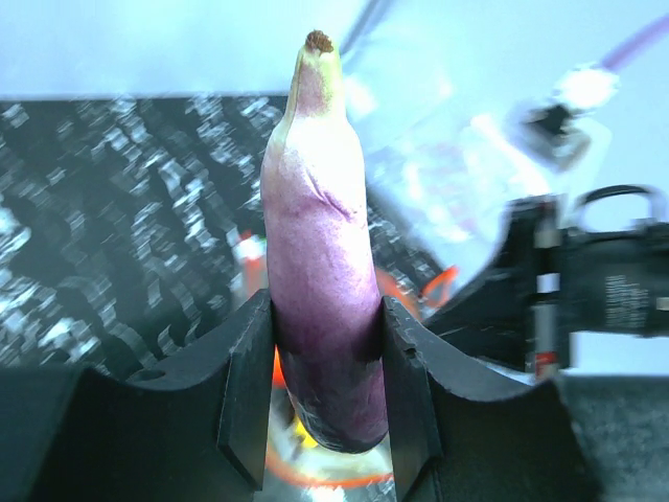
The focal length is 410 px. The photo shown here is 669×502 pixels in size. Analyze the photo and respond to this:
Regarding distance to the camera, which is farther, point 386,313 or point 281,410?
point 281,410

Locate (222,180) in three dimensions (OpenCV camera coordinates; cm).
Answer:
(-16.9, -11.0, 60.4)

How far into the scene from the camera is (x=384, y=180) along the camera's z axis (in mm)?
757

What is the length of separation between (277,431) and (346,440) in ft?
0.708

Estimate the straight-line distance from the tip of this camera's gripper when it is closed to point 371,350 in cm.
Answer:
2.6

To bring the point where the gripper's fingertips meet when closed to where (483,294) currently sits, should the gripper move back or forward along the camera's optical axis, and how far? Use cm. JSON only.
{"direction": "forward", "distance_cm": 10.4}

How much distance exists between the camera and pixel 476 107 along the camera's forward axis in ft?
2.261

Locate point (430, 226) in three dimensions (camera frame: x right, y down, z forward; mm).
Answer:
(175, -53, 761)

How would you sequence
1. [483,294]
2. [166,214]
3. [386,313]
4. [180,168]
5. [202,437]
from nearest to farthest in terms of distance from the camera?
[202,437]
[386,313]
[483,294]
[166,214]
[180,168]

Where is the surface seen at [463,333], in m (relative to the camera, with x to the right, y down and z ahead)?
(0.085, 0.052, 0.272)

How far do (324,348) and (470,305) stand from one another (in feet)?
0.546

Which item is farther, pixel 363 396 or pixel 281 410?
pixel 281 410

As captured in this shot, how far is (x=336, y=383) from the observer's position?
0.126m

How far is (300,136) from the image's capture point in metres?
0.105

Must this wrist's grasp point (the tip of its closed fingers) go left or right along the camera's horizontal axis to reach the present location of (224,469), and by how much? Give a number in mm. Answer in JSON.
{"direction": "left", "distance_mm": 19}

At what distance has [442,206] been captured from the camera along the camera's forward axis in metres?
0.757

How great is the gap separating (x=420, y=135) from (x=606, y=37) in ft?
0.973

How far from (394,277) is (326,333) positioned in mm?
561

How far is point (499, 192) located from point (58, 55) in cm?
65.6

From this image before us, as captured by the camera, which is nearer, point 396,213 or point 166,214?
point 166,214

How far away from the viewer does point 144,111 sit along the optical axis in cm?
60.6

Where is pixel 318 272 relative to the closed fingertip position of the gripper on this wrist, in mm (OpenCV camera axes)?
(-3, -14, -34)

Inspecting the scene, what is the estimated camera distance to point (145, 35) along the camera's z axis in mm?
539

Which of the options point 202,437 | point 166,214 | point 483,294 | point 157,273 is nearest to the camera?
point 202,437

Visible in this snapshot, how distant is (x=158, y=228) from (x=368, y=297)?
1.455ft

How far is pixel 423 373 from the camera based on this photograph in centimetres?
7.8

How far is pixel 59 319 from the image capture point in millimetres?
388
